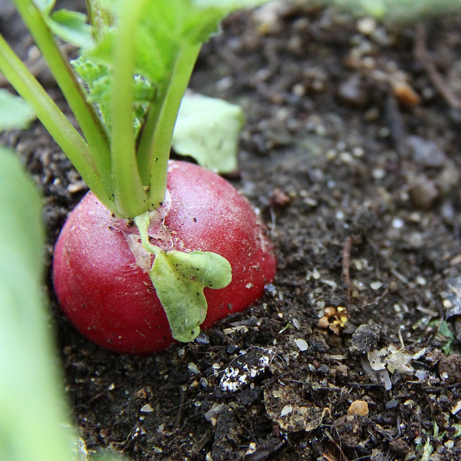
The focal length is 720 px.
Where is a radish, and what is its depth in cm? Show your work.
Position in the image: (126, 281)
Edge pixels: (60, 299), (258, 222)
Apparent size = √((258 - 60)² + (299 - 222)²) = 212 px
Real size ≈ 3.2 cm
Depth = focal length × real size / apparent size = 720 × 3.2 / 212 = 10.9 cm
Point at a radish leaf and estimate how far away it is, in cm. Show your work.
Position in the image: (183, 283)
Edge pixels: (147, 213), (199, 332)
Apparent size = √((199 - 147)² + (332 - 213)²) = 130 px
Real size ≈ 1.8 cm
Depth = focal length × real size / apparent size = 720 × 1.8 / 130 = 10.0 cm
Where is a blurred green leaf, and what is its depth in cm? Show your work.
Position in the image: (209, 131)
Edge pixels: (187, 93), (229, 171)
Apparent size = √((229 - 187)² + (171 - 93)²) = 89 px
Real size ≈ 1.7 cm
Depth = focal length × real size / apparent size = 720 × 1.7 / 89 = 13.8 cm
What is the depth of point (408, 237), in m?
0.144
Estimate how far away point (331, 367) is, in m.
0.112
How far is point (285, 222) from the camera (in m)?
0.137
